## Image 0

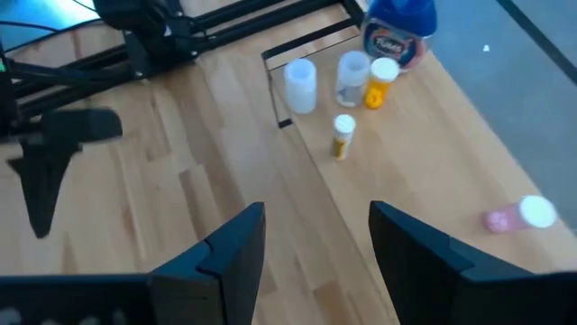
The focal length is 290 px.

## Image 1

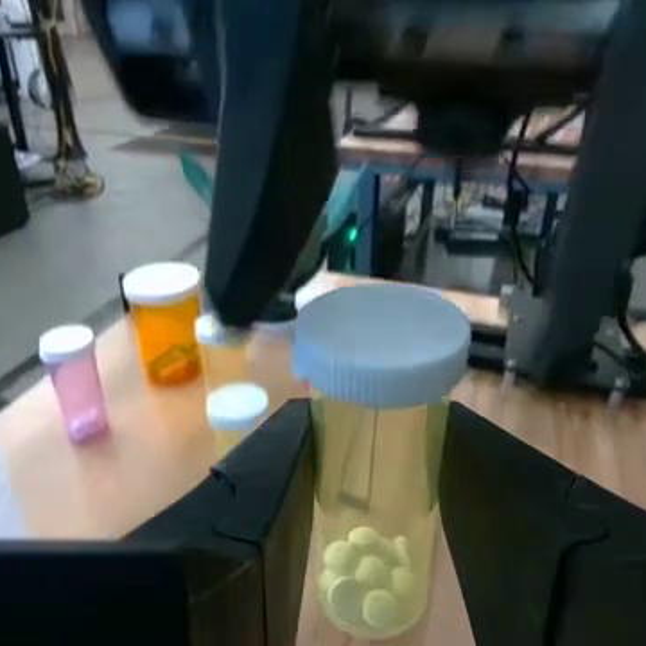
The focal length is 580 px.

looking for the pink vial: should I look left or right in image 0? right
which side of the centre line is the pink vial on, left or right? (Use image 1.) left
